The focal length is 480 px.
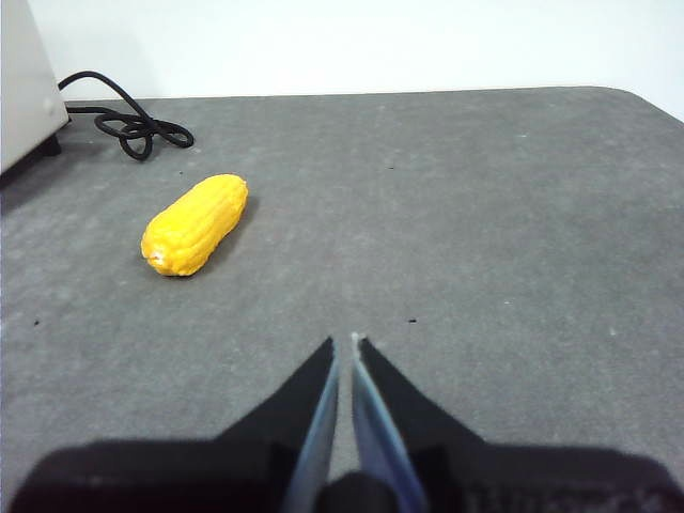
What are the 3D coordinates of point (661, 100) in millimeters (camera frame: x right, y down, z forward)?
(489, -243, 760)

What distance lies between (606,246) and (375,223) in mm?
183

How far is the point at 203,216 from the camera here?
363mm

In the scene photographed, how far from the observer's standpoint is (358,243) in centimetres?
39.1

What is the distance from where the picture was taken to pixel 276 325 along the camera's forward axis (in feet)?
1.025

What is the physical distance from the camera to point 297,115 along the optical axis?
0.661m

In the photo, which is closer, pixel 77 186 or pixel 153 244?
pixel 153 244

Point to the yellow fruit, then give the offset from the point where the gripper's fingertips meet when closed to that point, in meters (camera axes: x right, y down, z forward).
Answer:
(195,223), offset (-0.113, -0.049, 0.218)

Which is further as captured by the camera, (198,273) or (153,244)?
(198,273)

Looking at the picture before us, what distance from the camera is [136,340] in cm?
30.3

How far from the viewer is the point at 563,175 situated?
484mm

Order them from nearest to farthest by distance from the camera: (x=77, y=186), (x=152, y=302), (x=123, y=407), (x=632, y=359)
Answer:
(x=123, y=407) < (x=632, y=359) < (x=152, y=302) < (x=77, y=186)

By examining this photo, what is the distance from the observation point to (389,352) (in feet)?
0.951

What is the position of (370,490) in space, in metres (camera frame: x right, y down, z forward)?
(0.004, 0.048, 0.099)

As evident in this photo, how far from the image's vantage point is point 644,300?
1.061 feet

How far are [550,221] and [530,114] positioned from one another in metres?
0.289

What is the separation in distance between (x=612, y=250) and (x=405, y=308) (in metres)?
0.177

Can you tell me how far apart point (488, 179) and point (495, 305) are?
19.7cm
